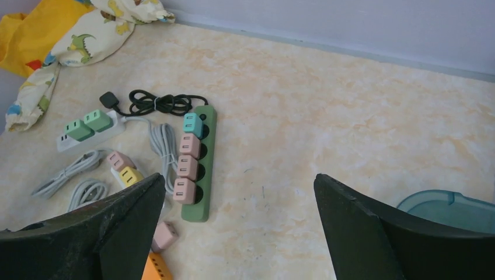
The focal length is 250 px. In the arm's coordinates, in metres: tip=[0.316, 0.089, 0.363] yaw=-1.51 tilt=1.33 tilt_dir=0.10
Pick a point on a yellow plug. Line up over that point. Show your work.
Yellow plug: pixel (131, 176)
Spot straight below the gripper: (275, 236)
Offset right in the image ≈ -0.261 m
Offset up in the image ≈ 0.103 m
Image right, in the arm's axes = (cos(yaw), sin(yaw)) = (cos(-1.51), sin(-1.51)) = (0.061, -0.998)
Image up, in the arm's axes = (-sin(yaw), cos(yaw)) = (0.998, 0.061)
Move = offset right × image right + offset up × image up = -0.261 × (0.061, -0.998) + 0.103 × (0.998, 0.061) = (0.087, 0.267) m
New position = tip + move = (0.316, 0.089) + (0.087, 0.267) = (0.403, 0.356) m
Distance to move = √(0.087² + 0.267²) = 0.281 m
Lined up before the move (within 0.02 m)? 0.281 ≥ 0.02, so no
